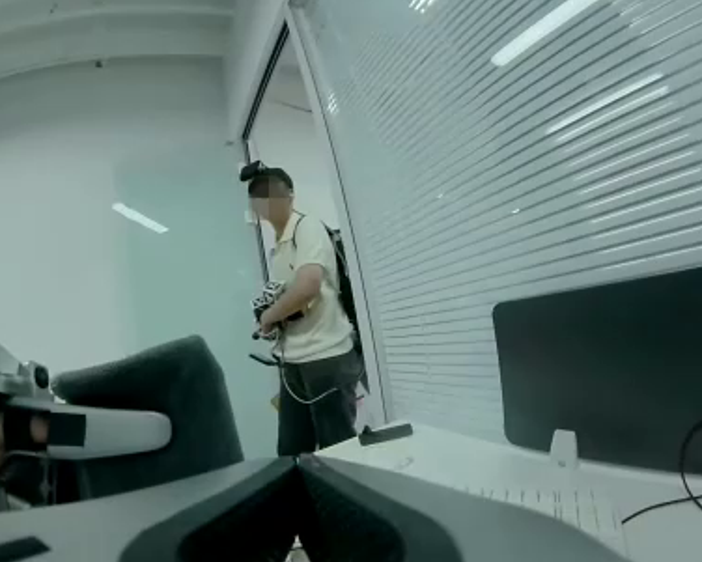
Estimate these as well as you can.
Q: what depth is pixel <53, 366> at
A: ~100.9 cm
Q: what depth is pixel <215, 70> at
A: ~189.0 cm
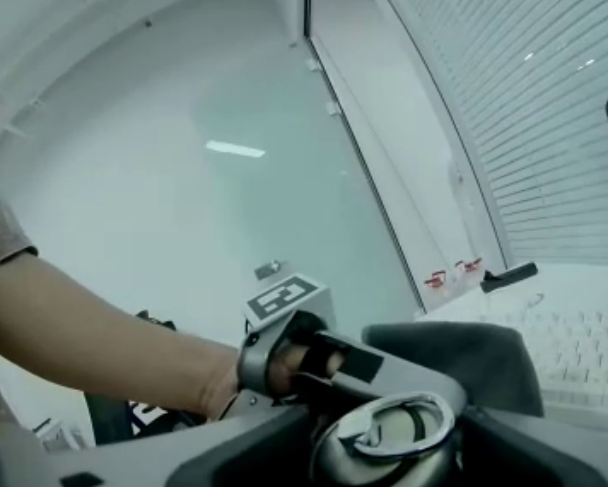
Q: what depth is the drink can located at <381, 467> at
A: ~6.3 cm
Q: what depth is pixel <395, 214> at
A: ~180.8 cm
